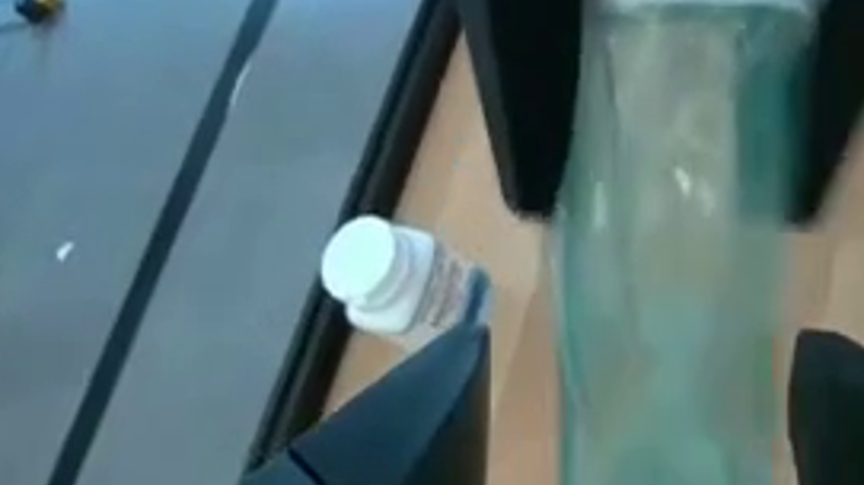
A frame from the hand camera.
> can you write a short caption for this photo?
a robot gripper reaches around a clear greenish bottle, with a little white bottle nearby.
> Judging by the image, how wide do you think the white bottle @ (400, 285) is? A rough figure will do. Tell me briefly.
My estimate is 2 inches.
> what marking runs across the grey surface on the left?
a dark straight stripe
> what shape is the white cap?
it's round, like a short disc.
